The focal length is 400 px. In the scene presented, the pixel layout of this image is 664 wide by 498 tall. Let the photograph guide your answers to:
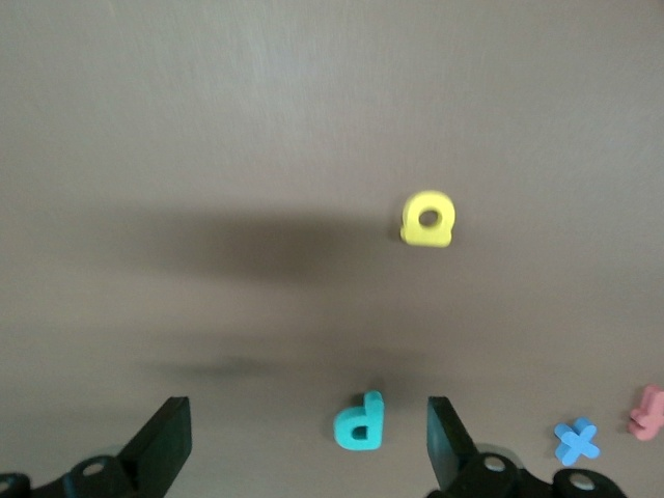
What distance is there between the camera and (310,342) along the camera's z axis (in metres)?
0.208

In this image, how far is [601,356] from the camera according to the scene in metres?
0.233

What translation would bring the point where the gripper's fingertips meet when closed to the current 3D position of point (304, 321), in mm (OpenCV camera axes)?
(-5, -28, 40)

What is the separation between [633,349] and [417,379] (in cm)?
13.2

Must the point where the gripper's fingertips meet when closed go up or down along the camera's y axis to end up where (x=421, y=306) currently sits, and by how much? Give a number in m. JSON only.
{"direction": "up", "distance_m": 0.035}

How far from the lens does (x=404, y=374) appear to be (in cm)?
21.9

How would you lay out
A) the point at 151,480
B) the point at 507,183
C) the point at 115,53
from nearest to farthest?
the point at 151,480, the point at 115,53, the point at 507,183

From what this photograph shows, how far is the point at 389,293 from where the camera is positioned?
0.677 feet

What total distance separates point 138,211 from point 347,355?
124 millimetres

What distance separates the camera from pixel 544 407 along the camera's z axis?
23.7cm

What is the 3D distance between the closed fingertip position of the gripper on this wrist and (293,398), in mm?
54

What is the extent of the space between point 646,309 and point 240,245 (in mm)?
230

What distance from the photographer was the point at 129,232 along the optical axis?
0.183 metres

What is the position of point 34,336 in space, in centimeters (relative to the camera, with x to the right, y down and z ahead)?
(-14.3, 4.0, 18.9)

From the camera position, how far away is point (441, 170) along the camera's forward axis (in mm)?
194

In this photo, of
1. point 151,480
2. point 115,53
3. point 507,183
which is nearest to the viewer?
point 151,480

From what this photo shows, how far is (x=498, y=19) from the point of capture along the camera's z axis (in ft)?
0.592

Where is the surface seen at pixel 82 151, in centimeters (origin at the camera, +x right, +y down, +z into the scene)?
(-11.0, -4.4, 17.3)

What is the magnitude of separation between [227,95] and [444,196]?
0.109m

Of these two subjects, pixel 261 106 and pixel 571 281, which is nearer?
pixel 261 106

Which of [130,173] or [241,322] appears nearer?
[130,173]

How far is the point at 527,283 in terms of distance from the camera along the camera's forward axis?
0.215 m

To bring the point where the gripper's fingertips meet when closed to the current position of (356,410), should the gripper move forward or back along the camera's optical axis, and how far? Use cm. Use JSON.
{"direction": "forward", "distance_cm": 5.6}

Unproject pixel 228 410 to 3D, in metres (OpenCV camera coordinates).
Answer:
(-0.056, 0.083, 0.211)

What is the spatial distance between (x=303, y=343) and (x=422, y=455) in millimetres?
103

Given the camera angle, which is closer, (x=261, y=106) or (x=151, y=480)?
(x=151, y=480)

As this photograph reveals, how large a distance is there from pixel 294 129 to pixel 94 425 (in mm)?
180
